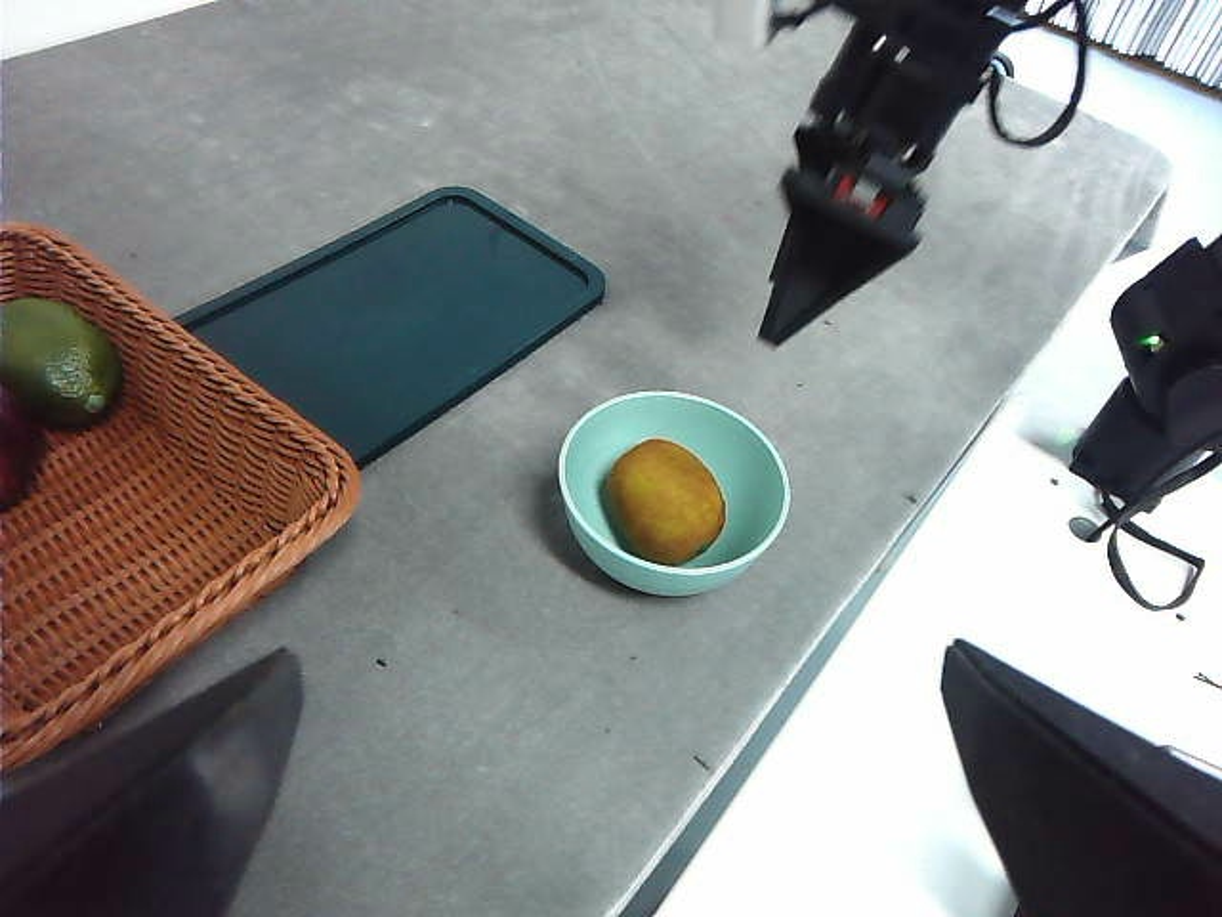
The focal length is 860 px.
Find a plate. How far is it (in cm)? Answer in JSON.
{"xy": [390, 318], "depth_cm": 56.5}
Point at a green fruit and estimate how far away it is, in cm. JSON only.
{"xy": [60, 362], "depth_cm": 43.1}
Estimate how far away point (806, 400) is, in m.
0.572
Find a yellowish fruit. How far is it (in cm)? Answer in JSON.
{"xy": [663, 499], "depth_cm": 44.7}
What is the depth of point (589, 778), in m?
0.392
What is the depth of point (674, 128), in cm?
77.6
